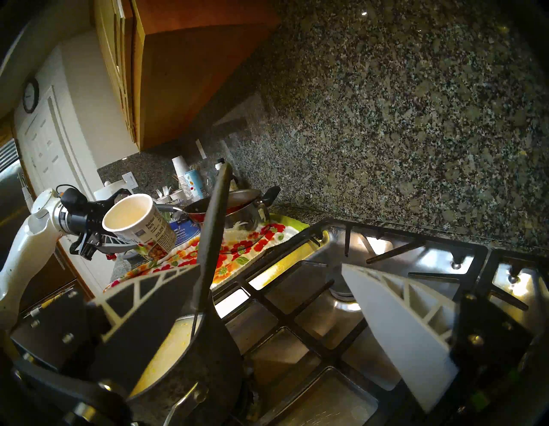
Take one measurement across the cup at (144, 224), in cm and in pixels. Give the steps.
Actual size ≈ 12.1 cm
Opposite edges: (115, 204), (174, 246)
Size in the image = √((174 − 115)² + (246 − 204)²) = 72 px
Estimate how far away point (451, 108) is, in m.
0.240
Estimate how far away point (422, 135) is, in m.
0.292
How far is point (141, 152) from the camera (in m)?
1.398
